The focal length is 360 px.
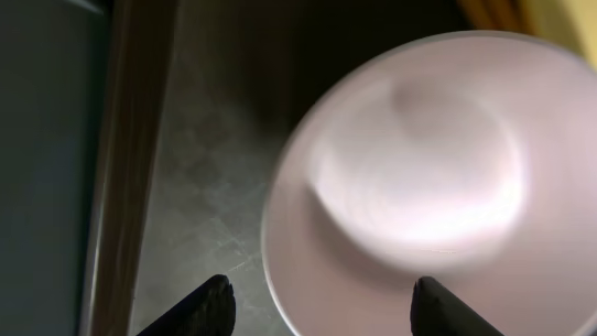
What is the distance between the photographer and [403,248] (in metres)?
0.140

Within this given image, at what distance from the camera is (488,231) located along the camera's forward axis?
0.448 ft

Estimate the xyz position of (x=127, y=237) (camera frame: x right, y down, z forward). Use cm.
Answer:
(-7.1, 2.9, 15.2)

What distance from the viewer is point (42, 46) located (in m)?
0.103

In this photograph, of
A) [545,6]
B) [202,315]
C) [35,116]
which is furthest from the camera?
[545,6]

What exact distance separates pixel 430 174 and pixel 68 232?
134 millimetres

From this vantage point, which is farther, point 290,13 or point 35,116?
point 290,13

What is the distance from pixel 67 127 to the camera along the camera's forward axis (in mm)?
121

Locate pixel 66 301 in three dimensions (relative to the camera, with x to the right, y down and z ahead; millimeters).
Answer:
(-88, 51, 140)

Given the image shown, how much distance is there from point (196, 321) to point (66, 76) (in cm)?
9.0

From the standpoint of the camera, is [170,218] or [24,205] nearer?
[24,205]

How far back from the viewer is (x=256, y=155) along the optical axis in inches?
5.75

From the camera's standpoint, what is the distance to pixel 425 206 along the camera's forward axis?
5.37 inches

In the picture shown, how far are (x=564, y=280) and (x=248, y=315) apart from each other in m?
0.128

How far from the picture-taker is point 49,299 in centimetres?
12.9

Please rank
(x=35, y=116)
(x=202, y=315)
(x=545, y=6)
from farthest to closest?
(x=545, y=6) → (x=35, y=116) → (x=202, y=315)

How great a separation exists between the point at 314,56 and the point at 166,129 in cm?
6.4

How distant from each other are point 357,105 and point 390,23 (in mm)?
36

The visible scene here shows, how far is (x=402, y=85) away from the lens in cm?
12.2

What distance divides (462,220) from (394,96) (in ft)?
0.186

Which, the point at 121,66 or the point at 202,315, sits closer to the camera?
the point at 202,315

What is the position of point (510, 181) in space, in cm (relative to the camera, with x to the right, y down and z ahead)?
(8.1, 0.5, 13.1)

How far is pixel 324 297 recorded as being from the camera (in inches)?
4.94
